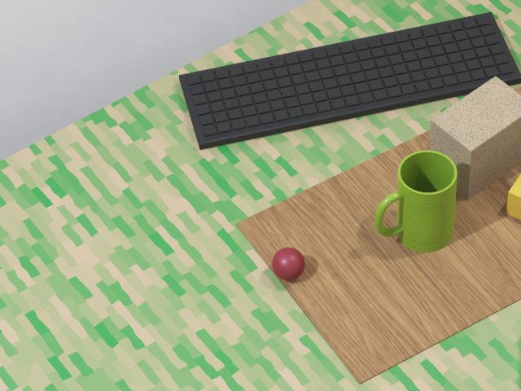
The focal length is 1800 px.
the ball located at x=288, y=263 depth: 214 centimeters
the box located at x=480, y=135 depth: 218 centimeters
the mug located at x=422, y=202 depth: 212 centimeters
